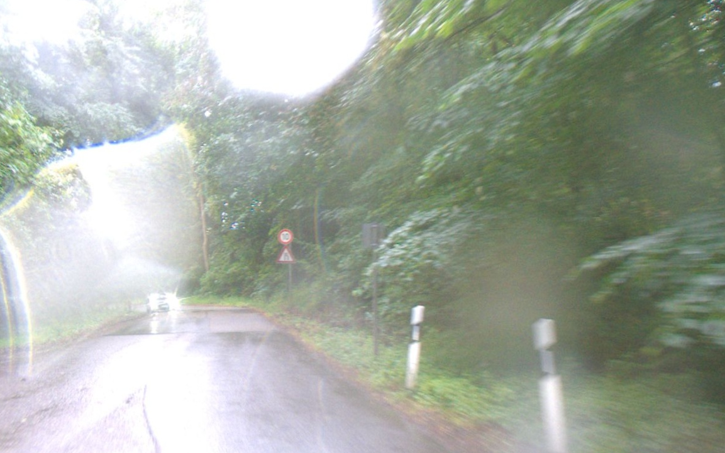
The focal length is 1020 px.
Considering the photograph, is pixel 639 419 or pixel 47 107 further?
pixel 47 107

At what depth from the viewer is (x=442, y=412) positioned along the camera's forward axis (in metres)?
11.8

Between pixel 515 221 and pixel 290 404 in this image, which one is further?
pixel 515 221

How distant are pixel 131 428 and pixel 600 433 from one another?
15.4 feet

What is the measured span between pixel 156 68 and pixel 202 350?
45.3 meters

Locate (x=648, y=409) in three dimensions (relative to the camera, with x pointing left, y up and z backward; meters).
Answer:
(-3.02, -1.86, -10.94)

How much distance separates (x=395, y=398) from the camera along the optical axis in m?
13.4

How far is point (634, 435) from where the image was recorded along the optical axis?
10003 mm

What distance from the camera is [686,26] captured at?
1308 centimetres

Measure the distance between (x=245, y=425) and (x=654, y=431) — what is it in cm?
420

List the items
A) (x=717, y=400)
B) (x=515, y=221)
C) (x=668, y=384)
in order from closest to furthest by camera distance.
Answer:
1. (x=717, y=400)
2. (x=668, y=384)
3. (x=515, y=221)

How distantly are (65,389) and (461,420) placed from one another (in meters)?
6.40

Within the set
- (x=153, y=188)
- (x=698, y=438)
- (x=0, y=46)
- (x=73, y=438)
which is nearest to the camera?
(x=698, y=438)

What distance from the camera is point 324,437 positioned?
32.6ft

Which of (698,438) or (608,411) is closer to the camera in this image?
(698,438)

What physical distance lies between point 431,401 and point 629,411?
324cm

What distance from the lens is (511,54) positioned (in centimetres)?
1397

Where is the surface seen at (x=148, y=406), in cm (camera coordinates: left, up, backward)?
(264, -213, -1234)

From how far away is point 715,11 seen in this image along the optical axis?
1067cm

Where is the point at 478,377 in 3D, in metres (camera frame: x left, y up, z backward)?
(-1.67, -2.09, -14.80)

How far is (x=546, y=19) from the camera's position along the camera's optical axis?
10785 mm

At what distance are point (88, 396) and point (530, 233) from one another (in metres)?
7.15

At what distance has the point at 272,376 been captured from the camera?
16542 millimetres
